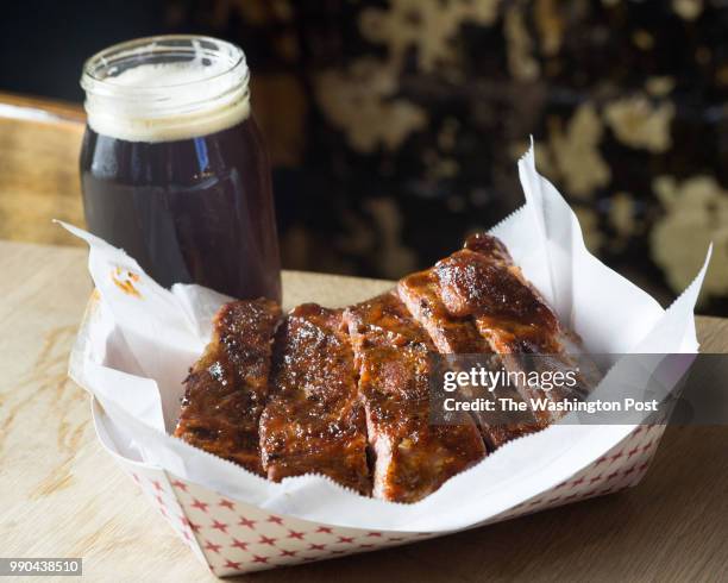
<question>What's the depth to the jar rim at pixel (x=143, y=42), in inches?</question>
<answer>29.3 in.</answer>
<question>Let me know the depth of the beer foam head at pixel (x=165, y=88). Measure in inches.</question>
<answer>27.2 in.</answer>
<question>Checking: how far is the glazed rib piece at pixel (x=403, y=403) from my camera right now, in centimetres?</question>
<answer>59.4 cm.</answer>
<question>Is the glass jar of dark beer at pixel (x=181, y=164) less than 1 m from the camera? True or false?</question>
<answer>True.</answer>
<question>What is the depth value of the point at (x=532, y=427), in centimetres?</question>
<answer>58.6 cm.</answer>
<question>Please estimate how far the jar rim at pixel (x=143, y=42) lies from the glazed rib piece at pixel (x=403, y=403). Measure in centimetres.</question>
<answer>24.6 cm.</answer>
